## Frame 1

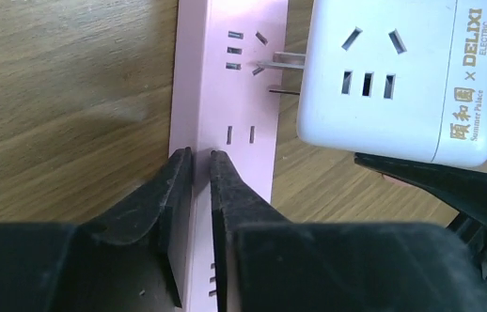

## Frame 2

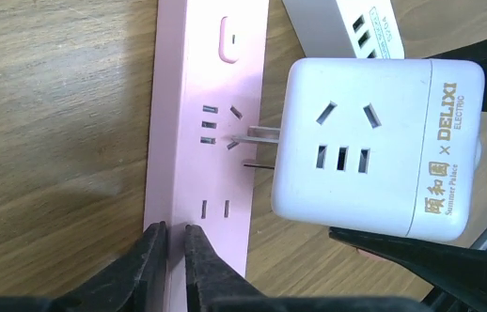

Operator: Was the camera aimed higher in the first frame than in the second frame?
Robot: No.
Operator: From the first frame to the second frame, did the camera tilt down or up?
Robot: Up.
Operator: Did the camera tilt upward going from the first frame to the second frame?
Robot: Yes.
